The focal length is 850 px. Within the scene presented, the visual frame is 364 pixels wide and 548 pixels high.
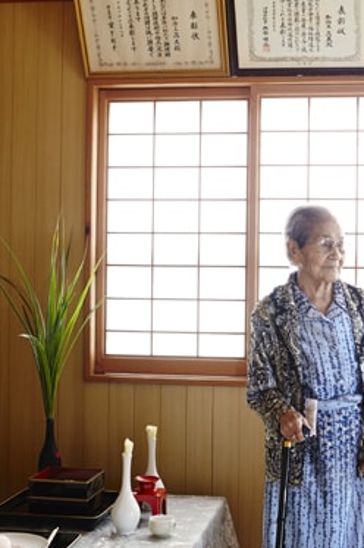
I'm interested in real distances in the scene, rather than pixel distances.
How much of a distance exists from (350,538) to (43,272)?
1932mm

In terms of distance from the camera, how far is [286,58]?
3806 mm

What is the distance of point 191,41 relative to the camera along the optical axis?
12.8ft

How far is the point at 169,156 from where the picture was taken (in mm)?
4097

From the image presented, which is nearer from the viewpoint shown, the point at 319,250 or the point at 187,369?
the point at 319,250

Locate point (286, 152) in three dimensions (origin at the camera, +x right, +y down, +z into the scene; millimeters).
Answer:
(493, -572, 3971)

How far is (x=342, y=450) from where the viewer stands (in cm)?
301

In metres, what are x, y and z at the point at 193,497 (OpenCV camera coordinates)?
(0.05, 0.99, 3.78)

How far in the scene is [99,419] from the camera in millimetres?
4086

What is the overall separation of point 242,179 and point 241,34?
662 millimetres

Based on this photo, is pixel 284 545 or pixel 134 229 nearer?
pixel 284 545

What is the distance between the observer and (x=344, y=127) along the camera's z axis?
154 inches

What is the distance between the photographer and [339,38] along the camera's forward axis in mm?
3743

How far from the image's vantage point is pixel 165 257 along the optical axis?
13.5ft

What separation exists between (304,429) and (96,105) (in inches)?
75.8

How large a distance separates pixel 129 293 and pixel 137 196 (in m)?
0.47

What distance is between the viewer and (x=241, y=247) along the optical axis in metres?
4.02

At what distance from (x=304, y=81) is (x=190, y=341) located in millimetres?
1325

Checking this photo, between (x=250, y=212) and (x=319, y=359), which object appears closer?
(x=319, y=359)

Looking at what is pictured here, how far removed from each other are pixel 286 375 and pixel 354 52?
156cm

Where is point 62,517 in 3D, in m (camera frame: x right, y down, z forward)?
(-0.46, 0.94, 3.32)
